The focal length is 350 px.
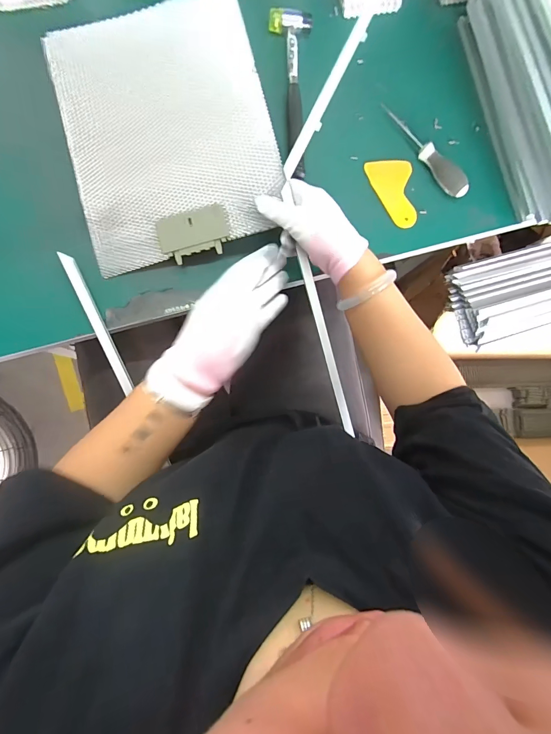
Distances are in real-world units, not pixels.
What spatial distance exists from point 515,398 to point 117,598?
4.026ft

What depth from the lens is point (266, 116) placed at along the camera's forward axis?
42.2 cm

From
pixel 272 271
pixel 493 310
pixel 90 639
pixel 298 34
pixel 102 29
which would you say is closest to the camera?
pixel 90 639

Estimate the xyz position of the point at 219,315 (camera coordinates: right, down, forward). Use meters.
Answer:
(-0.054, -0.051, 0.341)

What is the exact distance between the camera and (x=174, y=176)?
1.440ft

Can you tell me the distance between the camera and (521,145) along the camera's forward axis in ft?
1.587

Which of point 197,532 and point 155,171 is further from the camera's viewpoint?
point 155,171

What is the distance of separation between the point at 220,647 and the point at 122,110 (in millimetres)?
566

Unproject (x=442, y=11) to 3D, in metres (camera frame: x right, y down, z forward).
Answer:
(0.262, -0.558, 0.547)

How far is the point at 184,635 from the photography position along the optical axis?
189 mm

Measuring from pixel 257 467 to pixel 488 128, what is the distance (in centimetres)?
60.9

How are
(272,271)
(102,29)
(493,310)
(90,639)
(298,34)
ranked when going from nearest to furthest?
(90,639)
(272,271)
(102,29)
(298,34)
(493,310)

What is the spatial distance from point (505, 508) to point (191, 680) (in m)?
0.225

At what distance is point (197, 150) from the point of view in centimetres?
43.8

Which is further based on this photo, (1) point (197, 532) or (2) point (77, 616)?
(1) point (197, 532)

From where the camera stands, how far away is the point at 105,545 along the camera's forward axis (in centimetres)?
24.1

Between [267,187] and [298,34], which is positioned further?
[298,34]

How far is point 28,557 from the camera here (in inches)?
10.15

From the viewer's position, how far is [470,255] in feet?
3.519

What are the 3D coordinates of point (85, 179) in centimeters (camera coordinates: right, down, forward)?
(-23.7, -23.3, 43.4)

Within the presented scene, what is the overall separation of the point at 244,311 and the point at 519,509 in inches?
11.53

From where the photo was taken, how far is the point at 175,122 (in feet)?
1.450

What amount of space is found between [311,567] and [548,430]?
3.844 feet
